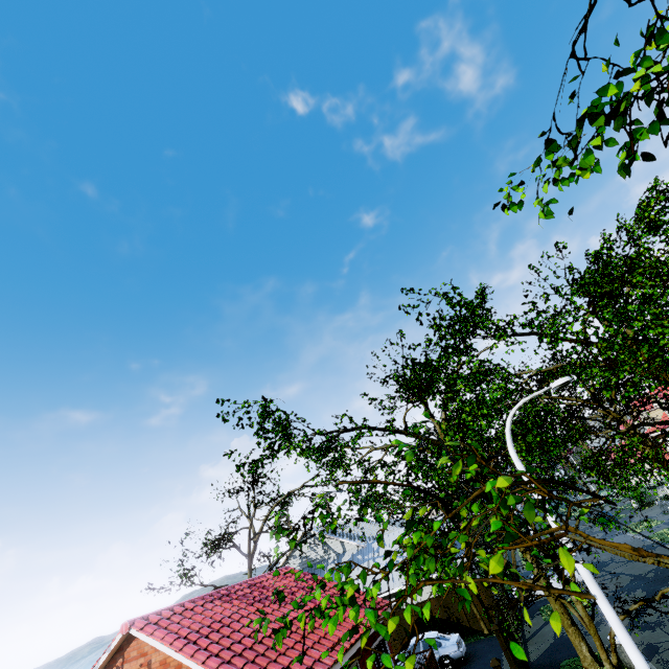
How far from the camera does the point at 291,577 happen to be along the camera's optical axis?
18422 mm

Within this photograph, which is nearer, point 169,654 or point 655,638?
point 169,654

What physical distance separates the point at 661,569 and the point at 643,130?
95.7ft

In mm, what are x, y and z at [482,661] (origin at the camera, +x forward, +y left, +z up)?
(17016, -7524, -16617)

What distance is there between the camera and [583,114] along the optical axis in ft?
8.38

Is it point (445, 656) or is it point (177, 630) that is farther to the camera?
point (445, 656)

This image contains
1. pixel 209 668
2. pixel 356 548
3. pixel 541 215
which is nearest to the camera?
pixel 541 215

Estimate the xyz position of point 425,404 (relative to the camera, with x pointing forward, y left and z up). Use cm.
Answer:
(1864, -510, -387)

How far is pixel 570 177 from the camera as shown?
4.12 metres

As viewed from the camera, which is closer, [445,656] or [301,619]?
[301,619]

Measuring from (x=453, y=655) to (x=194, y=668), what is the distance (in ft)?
47.1

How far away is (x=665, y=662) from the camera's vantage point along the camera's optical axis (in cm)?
1209

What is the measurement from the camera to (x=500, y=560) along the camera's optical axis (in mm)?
2277

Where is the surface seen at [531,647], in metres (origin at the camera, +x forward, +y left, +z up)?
(16.66, -9.81, -15.59)

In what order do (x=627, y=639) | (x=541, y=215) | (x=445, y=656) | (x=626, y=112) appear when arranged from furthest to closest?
(x=445, y=656)
(x=627, y=639)
(x=541, y=215)
(x=626, y=112)

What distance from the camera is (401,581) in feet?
80.6

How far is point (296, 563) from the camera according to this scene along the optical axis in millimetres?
31125

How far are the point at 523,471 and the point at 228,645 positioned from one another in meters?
13.4

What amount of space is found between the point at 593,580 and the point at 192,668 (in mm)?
11308

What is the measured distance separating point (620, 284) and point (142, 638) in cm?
2195

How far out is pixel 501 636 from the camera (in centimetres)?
1248

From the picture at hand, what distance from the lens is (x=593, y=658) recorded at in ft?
42.9

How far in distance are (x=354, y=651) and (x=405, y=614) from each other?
13444 millimetres
